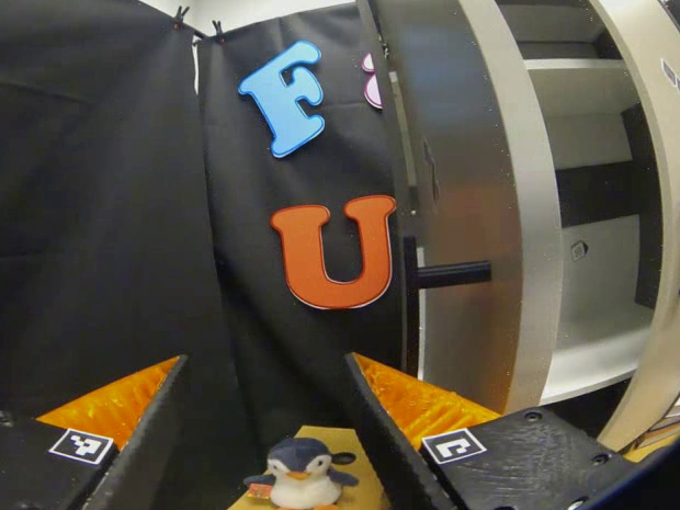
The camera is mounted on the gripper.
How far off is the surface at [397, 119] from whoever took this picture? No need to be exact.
32 cm
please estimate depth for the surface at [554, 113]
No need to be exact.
49 cm
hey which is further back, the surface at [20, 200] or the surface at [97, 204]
the surface at [97, 204]
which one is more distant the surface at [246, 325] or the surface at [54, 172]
the surface at [246, 325]
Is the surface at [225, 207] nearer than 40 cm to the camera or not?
no
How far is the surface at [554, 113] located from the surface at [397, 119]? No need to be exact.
39 cm
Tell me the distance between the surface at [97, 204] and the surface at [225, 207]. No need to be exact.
42 cm
